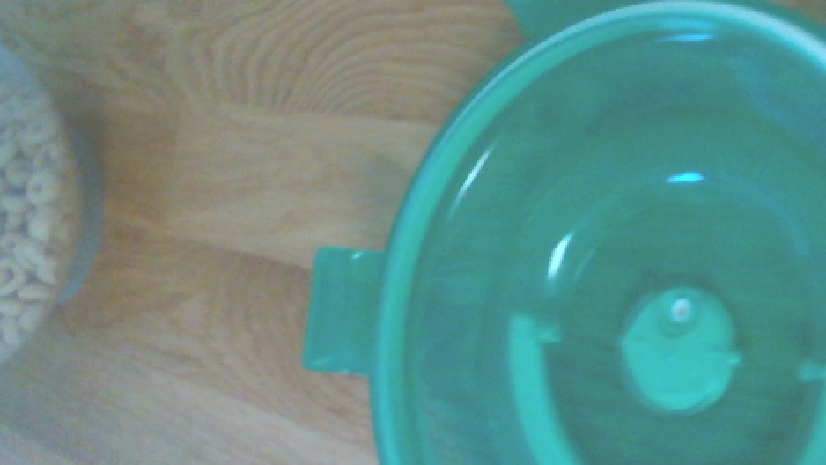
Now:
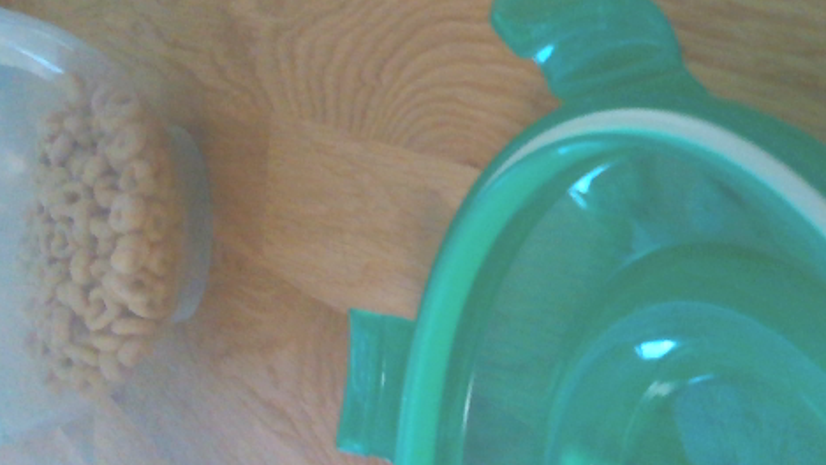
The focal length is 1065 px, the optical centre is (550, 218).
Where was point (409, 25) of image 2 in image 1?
[337, 19]
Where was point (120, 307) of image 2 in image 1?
[27, 275]
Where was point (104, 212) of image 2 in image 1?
[18, 189]
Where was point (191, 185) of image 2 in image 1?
[86, 172]
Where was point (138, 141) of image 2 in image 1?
[52, 127]
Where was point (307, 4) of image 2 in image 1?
[227, 9]
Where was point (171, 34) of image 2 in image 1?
[56, 45]
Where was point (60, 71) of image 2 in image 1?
out of view
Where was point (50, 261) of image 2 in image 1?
out of view
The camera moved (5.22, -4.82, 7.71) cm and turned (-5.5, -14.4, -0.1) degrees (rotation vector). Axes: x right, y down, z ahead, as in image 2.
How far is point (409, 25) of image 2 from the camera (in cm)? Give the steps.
Match in image 1: (337, 19)
Lens distortion: small
Corrected for the turn = (337, 19) rotated by (5.5, 14.4, 0.1) degrees = (606, -85)
Disparity in x = 606 - 409 = 197 px
Pixels from centre = 606 - 550 = 56 px
Depth = (focal length * move right - pixels from centre * move ahead) / disparity = (1065 * 5.22 - 56 * 7.71) / 197 = (5559.3 - 431.76) / 197 = 5127.54 / 197 = 26.0 cm
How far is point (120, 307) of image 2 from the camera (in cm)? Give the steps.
Match in image 1: (27, 275)
Lens distortion: small
Corrected for the turn = (27, 275) rotated by (5.5, 14.4, 0.1) degrees = (329, 171)
Disparity in x = 329 - 120 = 209 px
Pixels from centre = 329 - 550 = -221 px
Depth = (focal length * move right - pixels from centre * move ahead) / disparity = (1065 * 5.22 - (-221) * 7.71) / 209 = (5559.3 - (-1703.91)) / 209 = 7263.21 / 209 = 34.8 cm
